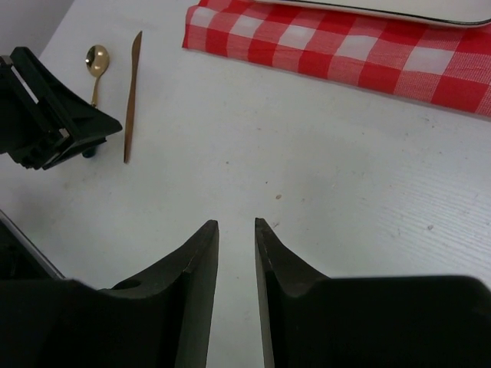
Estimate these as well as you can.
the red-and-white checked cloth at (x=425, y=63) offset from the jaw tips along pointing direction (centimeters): 16.1
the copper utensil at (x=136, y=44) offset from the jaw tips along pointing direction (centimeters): 35.9
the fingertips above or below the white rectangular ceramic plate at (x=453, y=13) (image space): below
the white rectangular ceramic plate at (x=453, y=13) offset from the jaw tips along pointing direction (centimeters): 18.5
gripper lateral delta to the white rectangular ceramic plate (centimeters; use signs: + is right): 17.5
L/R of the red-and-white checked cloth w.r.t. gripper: right
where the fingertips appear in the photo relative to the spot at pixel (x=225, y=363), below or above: above
